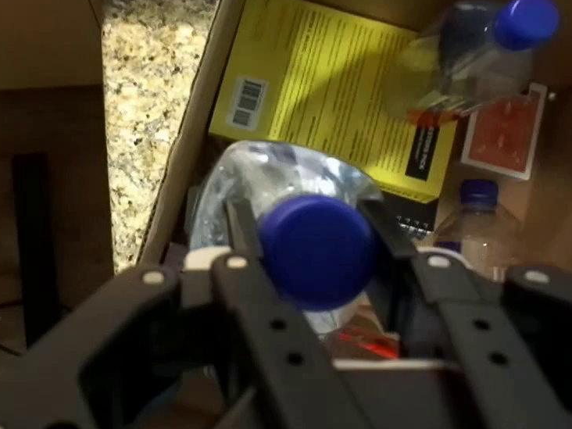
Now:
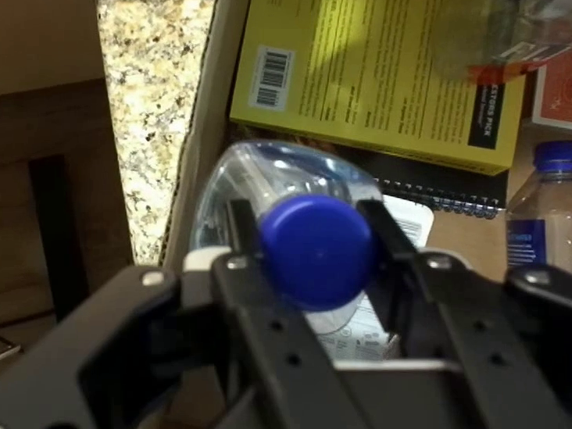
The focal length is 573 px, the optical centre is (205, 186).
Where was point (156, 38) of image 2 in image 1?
[151, 57]
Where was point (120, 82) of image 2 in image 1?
[116, 92]
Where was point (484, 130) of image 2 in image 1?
[419, 164]
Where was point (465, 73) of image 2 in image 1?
[405, 115]
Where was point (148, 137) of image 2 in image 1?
[136, 141]
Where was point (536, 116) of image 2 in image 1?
[464, 157]
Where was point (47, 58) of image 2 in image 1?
[43, 61]
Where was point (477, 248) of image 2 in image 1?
hidden
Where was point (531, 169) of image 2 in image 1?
[457, 201]
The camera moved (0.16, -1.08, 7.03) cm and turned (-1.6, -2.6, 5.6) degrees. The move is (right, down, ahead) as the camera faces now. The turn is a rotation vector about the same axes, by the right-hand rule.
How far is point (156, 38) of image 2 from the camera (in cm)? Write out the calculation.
In image 1: (151, 57)
Lens distortion: small
With the camera's turn undone = (151, 57) rotated by (1.6, 2.6, -5.6) degrees = (164, 45)
Shift in x = 164 - 156 = 8 px, too small to triangulate
Depth by eye: about 47.5 cm
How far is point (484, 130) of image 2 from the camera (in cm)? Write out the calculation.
In image 1: (419, 164)
Lens distortion: small
With the camera's turn undone = (419, 164) rotated by (1.6, 2.6, -5.6) degrees = (446, 125)
Shift in x = 446 - 484 = -38 px
Pixels from centre = 446 - 205 = 241 px
Depth = (focal length * move right - pixels from centre * move ahead) / shift = (573 * 0.16 - 241 * 7.03) / (-38) = (91.68 - 1694.23) / (-38) = -1602.55 / (-38) = 42.2 cm
